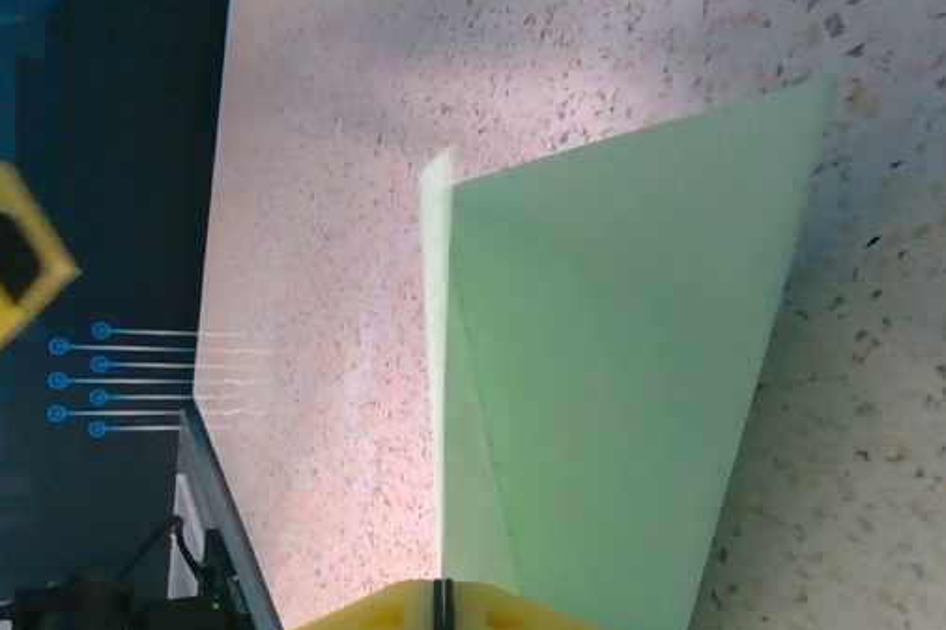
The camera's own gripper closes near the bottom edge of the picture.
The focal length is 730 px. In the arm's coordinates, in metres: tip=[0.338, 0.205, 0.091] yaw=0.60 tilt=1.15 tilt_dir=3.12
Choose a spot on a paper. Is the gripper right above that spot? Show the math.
Paper: at (606, 275)
Going straight down, the gripper lands at: (852, 556)
Error right in the image ≈ -0.032 m
Error up in the image ≈ 0.056 m
Image right, in the arm's axes = (cos(yaw), sin(yaw)) = (cos(0.60), sin(0.60)) = (0.825, 0.565)
Image up, in the arm's axes = (-sin(yaw), cos(yaw)) = (-0.565, 0.825)
Move = error right · image right + error up · image up = -0.032 · (0.825, 0.565) + 0.056 · (-0.565, 0.825) = (-0.058, 0.028) m
Goal = tip + move = (0.338, 0.205) + (-0.058, 0.028) = (0.280, 0.233) m
Distance to move = √((-0.058)² + 0.028²) = 0.064 m
Lined up (within 0.02 m)? 0.064 ≥ 0.02, so no
